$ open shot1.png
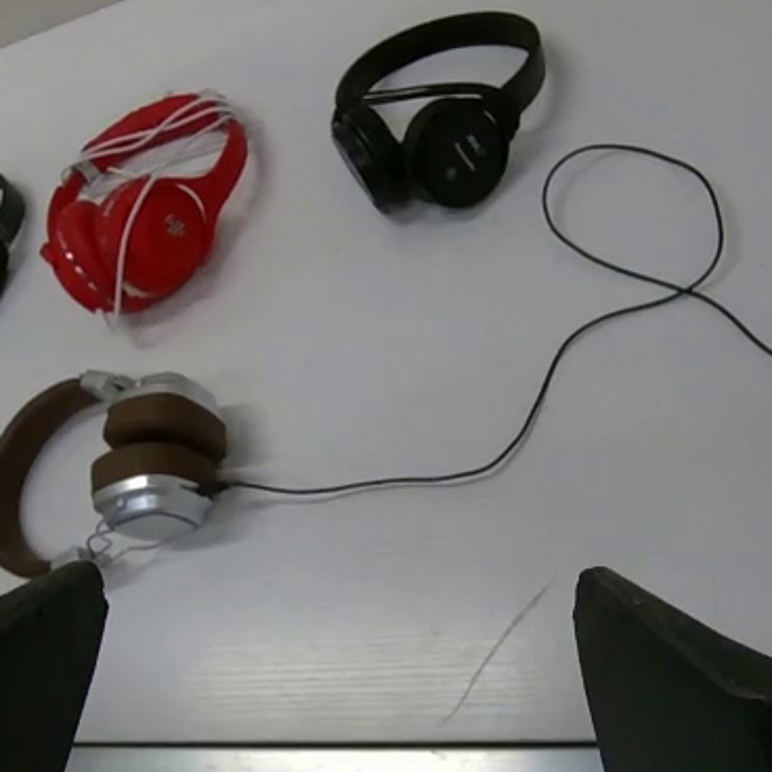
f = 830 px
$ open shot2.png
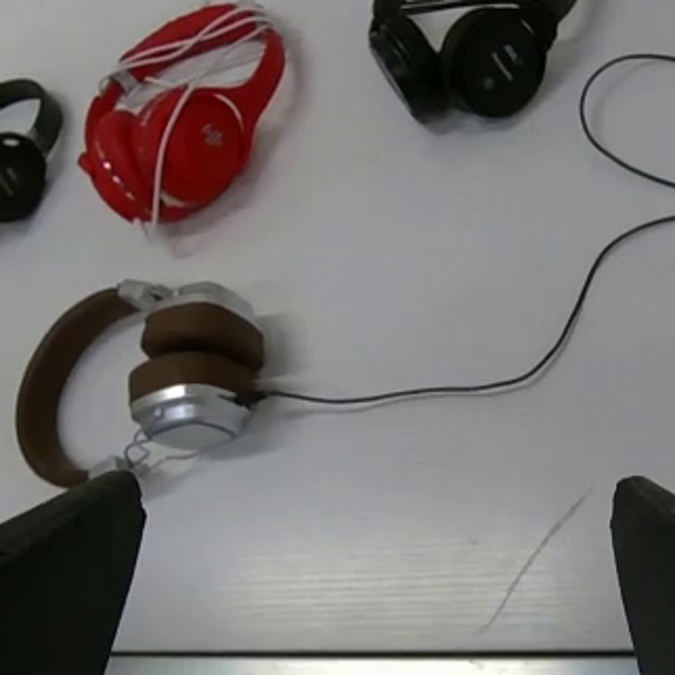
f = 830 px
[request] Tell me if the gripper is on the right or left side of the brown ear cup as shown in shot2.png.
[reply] Right.
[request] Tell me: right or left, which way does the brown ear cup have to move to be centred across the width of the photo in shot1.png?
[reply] Right.
